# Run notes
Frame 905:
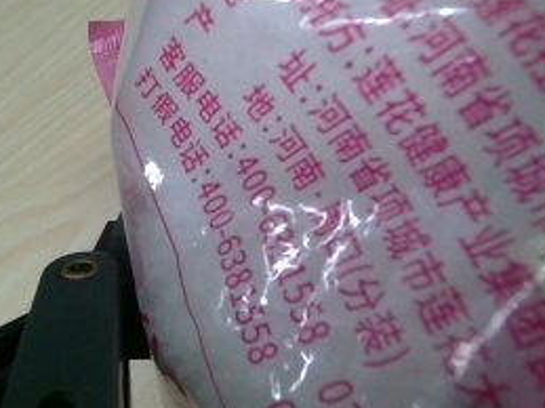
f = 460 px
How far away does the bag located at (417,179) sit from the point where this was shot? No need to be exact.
59 millimetres
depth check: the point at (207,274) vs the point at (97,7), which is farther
The point at (97,7)
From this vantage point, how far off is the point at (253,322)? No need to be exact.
65 millimetres
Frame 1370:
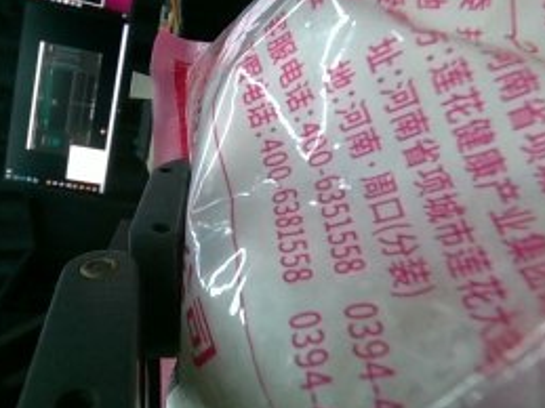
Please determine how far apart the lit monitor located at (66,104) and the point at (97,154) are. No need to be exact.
209 millimetres
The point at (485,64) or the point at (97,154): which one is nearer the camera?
The point at (485,64)
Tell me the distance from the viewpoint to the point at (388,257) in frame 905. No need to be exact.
59 millimetres
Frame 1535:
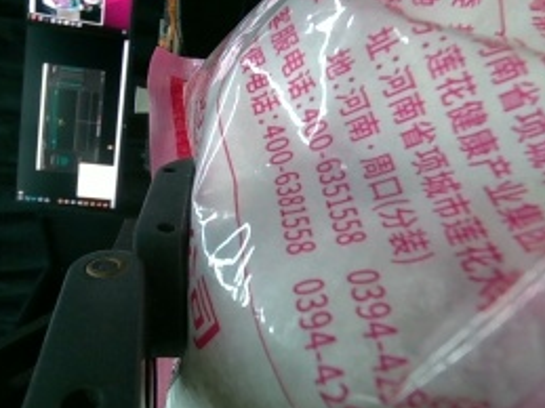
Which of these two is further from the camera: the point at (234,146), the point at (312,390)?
The point at (234,146)
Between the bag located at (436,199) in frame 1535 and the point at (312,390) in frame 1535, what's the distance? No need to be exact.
34 millimetres
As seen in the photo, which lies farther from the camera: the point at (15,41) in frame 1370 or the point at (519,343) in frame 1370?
The point at (15,41) in frame 1370
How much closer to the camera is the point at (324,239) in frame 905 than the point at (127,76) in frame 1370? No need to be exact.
1515 millimetres
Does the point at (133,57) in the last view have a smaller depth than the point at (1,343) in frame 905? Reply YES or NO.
NO
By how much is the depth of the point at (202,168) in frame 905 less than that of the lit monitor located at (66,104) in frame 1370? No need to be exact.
1496 millimetres
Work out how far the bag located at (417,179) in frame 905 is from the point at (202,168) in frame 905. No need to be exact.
32 millimetres
